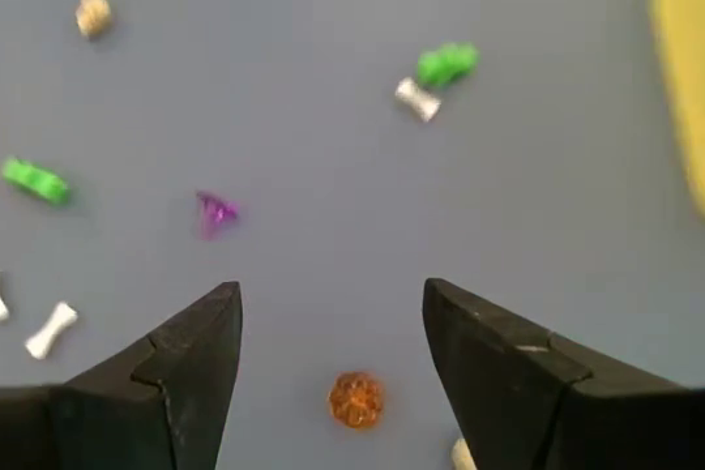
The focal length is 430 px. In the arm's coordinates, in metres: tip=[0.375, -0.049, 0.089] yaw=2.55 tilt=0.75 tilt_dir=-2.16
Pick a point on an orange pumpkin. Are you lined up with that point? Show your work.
Orange pumpkin: at (357, 400)
Where the gripper would land if lowered vertically: (314, 350)
Gap right in the picture ≈ 0.017 m
Gap up in the picture ≈ -0.021 m
Picture right, in the arm's axes = (cos(yaw), sin(yaw)) = (cos(2.55), sin(2.55)) = (-0.830, 0.558)
Picture up, in the arm's axes = (-sin(yaw), cos(yaw)) = (-0.558, -0.830)
Move = gap right * picture right + gap up * picture up = 0.017 * (-0.830, 0.558) + (-0.021) * (-0.558, -0.830) = (-0.002, 0.027) m
Goal = tip + move = (0.375, -0.049) + (-0.002, 0.027) = (0.373, -0.022) m
Distance to move = sqrt((-0.002)^2 + 0.027^2) = 0.027 m
Lined up (within 0.02 m)? 0.027 >= 0.02, so no
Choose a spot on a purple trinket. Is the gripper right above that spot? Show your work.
Purple trinket: at (216, 213)
Where the gripper would land if lowered vertically: (314, 350)
Gap right in the picture ≈ -0.048 m
Gap up in the picture ≈ 0.065 m
Picture right, in the arm's axes = (cos(yaw), sin(yaw)) = (cos(2.55), sin(2.55)) = (-0.830, 0.558)
Picture up, in the arm's axes = (-sin(yaw), cos(yaw)) = (-0.558, -0.830)
Move = gap right * picture right + gap up * picture up = -0.048 * (-0.830, 0.558) + 0.065 * (-0.558, -0.830) = (0.004, -0.081) m
Goal = tip + move = (0.375, -0.049) + (0.004, -0.081) = (0.379, -0.130) m
Distance to move = sqrt(0.004^2 + (-0.081)^2) = 0.081 m
Lined up (within 0.02 m)? 0.081 >= 0.02, so no
